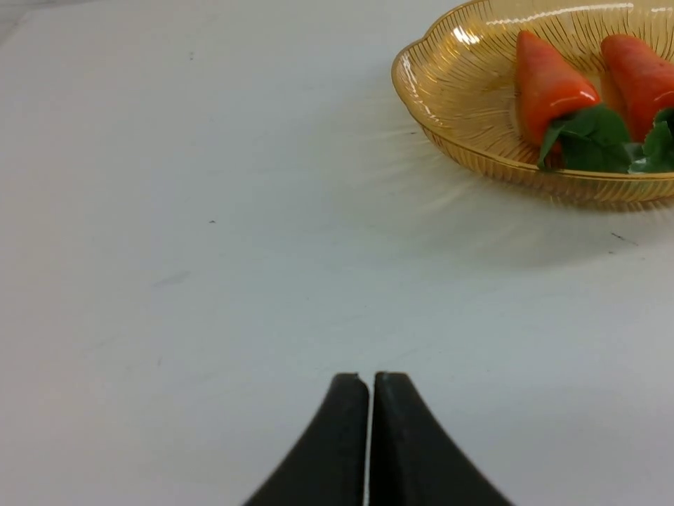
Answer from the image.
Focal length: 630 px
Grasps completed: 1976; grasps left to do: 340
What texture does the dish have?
Fine ribbed lines
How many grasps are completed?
1976 grasps are completed.
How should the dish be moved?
Keep it level, lift gently
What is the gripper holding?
Nothing
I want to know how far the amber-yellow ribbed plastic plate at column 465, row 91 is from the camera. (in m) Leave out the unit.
0.423
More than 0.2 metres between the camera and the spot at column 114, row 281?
Yes
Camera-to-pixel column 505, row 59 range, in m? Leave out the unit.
0.438
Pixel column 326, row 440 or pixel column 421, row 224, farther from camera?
pixel column 421, row 224
